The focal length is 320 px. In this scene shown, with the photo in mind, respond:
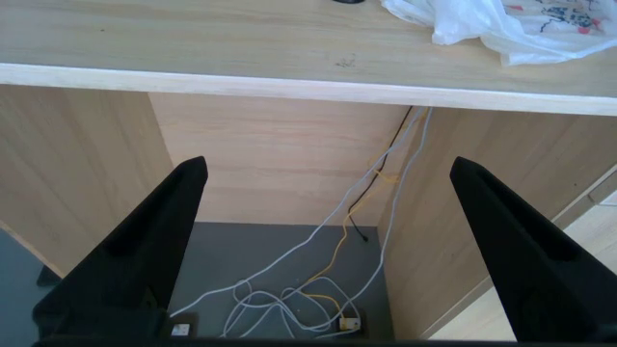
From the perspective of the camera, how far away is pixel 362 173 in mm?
1041

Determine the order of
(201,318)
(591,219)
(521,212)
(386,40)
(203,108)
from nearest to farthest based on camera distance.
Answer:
(521,212)
(386,40)
(591,219)
(203,108)
(201,318)

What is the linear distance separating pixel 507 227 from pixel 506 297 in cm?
2.1

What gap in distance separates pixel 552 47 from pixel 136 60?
0.36m

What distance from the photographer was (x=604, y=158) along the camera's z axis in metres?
0.37

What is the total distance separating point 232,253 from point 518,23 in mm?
1060

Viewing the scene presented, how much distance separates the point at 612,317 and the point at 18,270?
141.0 centimetres

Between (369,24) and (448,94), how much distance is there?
118 millimetres

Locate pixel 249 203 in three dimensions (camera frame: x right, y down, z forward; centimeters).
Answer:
(-20.3, 8.1, 115.9)

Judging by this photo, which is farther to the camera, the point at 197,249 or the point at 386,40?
the point at 197,249

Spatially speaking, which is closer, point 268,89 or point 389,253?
point 268,89

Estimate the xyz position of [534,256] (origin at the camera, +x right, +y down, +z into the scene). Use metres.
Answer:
(0.061, 0.020, 0.084)

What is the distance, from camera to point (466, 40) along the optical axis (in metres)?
0.32

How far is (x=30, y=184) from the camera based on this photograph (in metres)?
0.47

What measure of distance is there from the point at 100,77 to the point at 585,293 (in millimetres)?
325

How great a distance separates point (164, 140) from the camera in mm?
928

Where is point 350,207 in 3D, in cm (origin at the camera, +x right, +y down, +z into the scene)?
(16.8, 9.6, 116.9)

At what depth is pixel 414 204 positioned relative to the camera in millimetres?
912

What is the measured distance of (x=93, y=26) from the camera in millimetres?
292

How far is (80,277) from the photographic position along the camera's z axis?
0.07 m

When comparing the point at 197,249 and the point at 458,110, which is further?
the point at 197,249

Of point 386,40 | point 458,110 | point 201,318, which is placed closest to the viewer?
point 386,40

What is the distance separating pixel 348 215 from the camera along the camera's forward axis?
119.8cm
